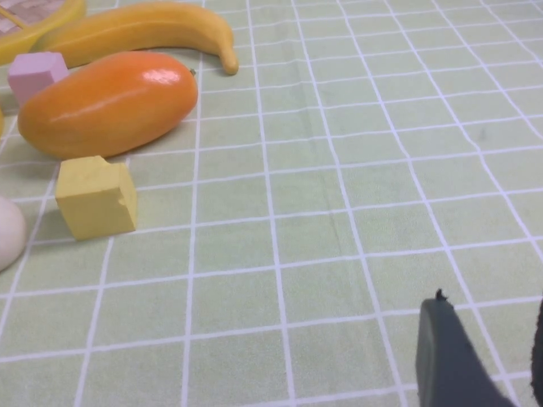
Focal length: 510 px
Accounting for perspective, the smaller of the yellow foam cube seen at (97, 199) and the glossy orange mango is the yellow foam cube.
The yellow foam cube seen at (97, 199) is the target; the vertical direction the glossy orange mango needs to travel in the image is down.
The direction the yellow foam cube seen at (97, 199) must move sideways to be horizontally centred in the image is right.
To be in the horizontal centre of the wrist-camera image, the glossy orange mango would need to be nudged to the right.
